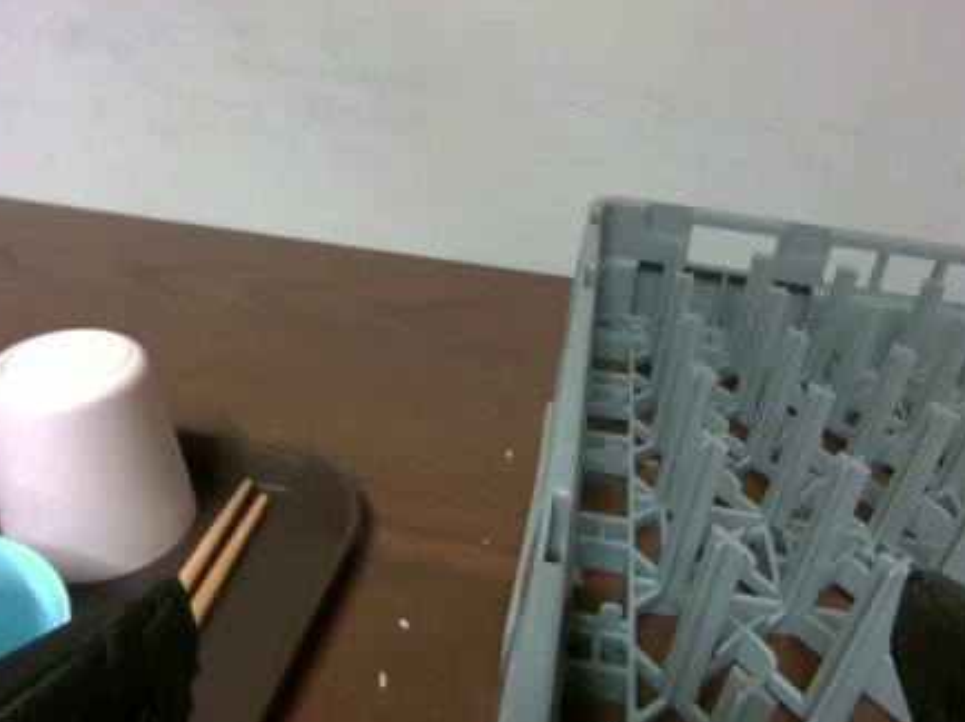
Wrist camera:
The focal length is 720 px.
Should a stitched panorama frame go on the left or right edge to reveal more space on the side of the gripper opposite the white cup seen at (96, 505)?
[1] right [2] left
1

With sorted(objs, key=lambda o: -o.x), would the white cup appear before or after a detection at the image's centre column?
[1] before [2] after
2

